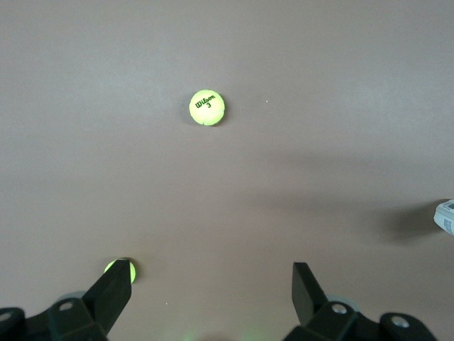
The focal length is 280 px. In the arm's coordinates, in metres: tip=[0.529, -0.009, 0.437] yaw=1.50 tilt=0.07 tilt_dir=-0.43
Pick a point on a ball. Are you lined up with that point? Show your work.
Ball: pixel (207, 106)
Going straight down, the gripper lands at: (229, 170)
Gap right in the image ≈ -0.037 m
Gap up in the image ≈ 0.131 m
Image right, in the arm's axes = (cos(yaw), sin(yaw)) = (cos(1.50), sin(1.50)) = (0.071, 0.997)
Image up, in the arm's axes = (-sin(yaw), cos(yaw)) = (-0.997, 0.071)
Move = gap right × image right + gap up × image up = -0.037 × (0.071, 0.997) + 0.131 × (-0.997, 0.071) = (-0.133, -0.028) m
New position = tip + move = (0.529, -0.009) + (-0.133, -0.028) = (0.396, -0.037) m
Distance to move = √((-0.133)² + (-0.028)²) = 0.136 m
Lined up (within 0.02 m)? 0.136 ≥ 0.02, so no
